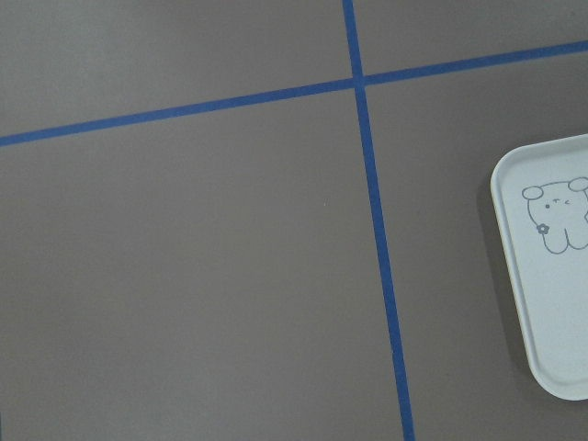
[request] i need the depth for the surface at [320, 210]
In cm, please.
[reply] 40.6 centimetres
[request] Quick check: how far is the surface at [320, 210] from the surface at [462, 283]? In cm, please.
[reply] 14.5 centimetres
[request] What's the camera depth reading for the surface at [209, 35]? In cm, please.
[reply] 43.1 centimetres
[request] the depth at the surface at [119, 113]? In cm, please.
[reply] 43.4 centimetres
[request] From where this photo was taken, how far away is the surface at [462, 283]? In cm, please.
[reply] 38.7 centimetres
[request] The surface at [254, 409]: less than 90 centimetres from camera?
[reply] yep
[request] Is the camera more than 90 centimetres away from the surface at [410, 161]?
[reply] nope
